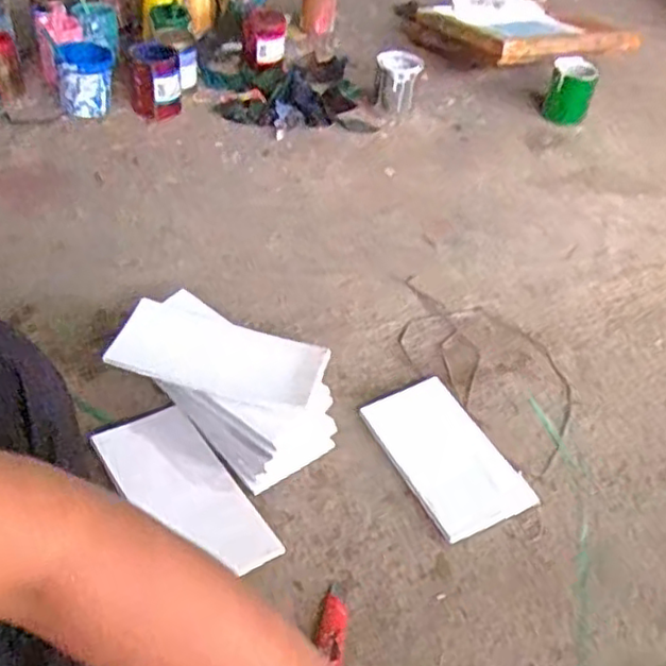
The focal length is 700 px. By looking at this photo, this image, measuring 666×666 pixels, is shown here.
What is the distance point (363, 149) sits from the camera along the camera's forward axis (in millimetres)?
1479

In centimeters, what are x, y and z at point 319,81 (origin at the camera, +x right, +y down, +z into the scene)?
(-3.4, -62.3, 172.5)

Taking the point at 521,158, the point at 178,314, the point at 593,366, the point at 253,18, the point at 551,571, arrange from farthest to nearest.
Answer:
the point at 253,18 > the point at 521,158 > the point at 593,366 > the point at 178,314 > the point at 551,571

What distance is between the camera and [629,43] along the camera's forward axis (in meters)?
1.506

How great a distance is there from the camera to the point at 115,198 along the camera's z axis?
1.471m

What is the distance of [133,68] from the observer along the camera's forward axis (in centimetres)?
142.4

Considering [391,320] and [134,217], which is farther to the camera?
[134,217]

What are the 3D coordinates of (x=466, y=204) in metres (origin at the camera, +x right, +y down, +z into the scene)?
(0.260, -0.251, 1.377)

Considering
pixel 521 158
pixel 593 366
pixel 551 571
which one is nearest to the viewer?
pixel 551 571

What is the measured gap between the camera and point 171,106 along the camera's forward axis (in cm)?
146.3

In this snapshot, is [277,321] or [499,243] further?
[499,243]

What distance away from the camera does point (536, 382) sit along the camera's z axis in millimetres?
1083

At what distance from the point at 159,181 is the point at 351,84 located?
0.559 meters

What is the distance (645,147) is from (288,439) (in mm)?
1147

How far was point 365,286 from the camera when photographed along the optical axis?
1231 mm

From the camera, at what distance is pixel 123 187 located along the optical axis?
1466mm

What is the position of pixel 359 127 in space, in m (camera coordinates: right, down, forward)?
(0.058, -0.448, 1.529)

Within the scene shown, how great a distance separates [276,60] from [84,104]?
474 millimetres

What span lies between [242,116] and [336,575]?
1.033 metres

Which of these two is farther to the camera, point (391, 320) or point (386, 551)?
point (391, 320)

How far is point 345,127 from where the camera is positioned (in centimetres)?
153.8

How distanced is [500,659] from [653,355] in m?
0.566

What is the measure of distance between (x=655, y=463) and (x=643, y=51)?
1.369 meters
